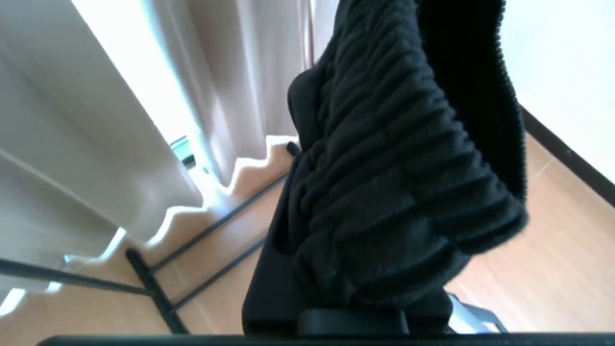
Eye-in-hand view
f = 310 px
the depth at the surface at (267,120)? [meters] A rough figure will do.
1.3 m
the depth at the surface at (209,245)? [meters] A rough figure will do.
1.2 m
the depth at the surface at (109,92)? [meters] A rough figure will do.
0.6 m
